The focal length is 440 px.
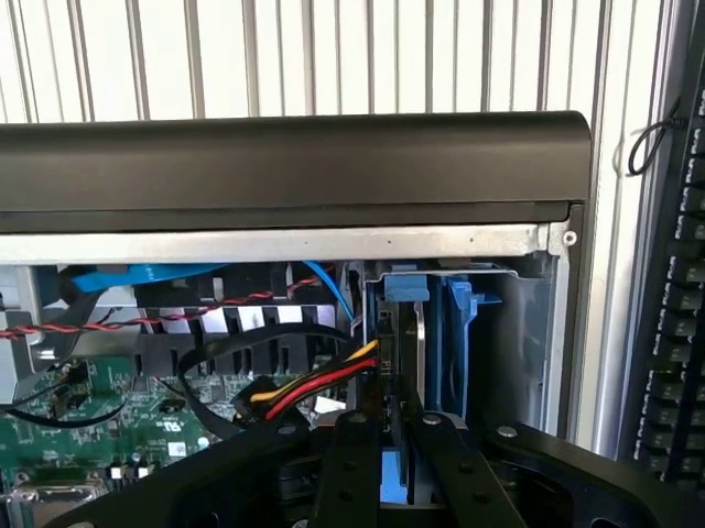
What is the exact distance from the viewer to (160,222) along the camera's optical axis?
149mm

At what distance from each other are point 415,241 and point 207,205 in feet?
0.235

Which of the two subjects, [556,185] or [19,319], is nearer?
[556,185]

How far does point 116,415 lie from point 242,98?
0.257m

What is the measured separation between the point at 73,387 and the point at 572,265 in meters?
0.347

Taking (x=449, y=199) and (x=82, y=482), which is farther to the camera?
(x=82, y=482)

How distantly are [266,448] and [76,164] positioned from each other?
11.7cm

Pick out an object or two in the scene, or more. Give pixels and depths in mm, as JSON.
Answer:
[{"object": "disk", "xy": [403, 295], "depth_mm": 162}]

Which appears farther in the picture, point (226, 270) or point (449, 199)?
point (226, 270)

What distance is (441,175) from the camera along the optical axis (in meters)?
0.143

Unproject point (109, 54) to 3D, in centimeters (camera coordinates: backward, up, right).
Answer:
(-30.3, 15.2, -17.2)

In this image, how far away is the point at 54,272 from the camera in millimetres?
174

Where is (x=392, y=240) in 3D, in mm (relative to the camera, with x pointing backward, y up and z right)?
(-149, 10, 14)

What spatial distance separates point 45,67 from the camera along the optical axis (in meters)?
0.304

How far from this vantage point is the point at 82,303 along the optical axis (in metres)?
0.192

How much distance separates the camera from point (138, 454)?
33.1 cm

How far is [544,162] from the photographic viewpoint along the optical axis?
5.61 inches

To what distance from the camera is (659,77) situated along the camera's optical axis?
11.88 inches
